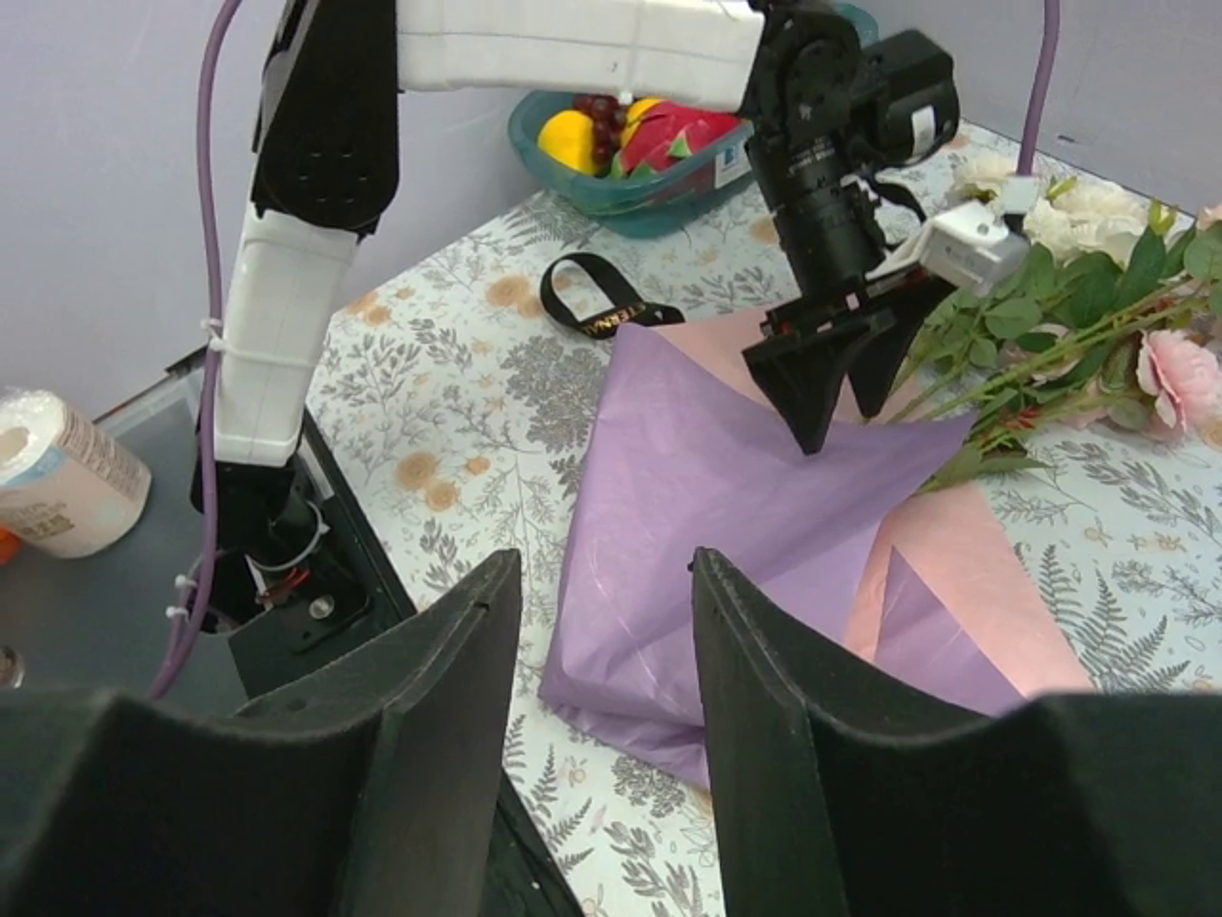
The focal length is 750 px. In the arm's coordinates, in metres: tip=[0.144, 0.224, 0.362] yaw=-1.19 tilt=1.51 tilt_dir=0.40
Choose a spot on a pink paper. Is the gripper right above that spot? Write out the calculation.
Pink paper: pixel (948, 533)
Where the gripper would land: (745, 857)
Error right in the picture ≈ 0.156 m
Error up in the picture ≈ 0.193 m
Picture right, in the arm's axes = (cos(yaw), sin(yaw)) = (cos(-1.19), sin(-1.19)) = (0.372, -0.928)
Picture up, in the arm's axes = (-sin(yaw), cos(yaw)) = (0.928, 0.372)
Move = error right × picture right + error up × picture up = 0.156 × (0.372, -0.928) + 0.193 × (0.928, 0.372) = (0.237, -0.073) m
Goal = tip + move = (0.144, 0.224) + (0.237, -0.073) = (0.381, 0.151) m
Distance to move = √(0.237² + (-0.073)²) = 0.248 m
Lined up (within 0.02 m)? 0.248 ≥ 0.02, so no
